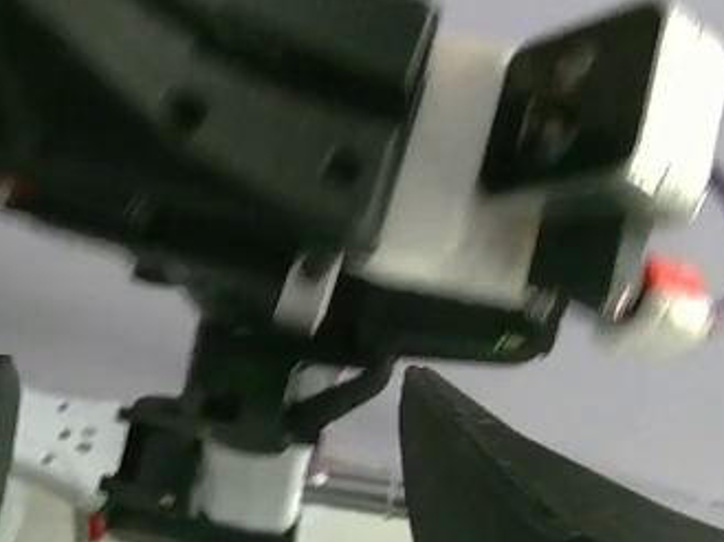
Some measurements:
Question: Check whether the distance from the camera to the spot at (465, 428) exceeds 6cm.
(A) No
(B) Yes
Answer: (B)

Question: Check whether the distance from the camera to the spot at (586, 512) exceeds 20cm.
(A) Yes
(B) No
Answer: (B)

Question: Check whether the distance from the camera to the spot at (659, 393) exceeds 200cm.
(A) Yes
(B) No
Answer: (B)

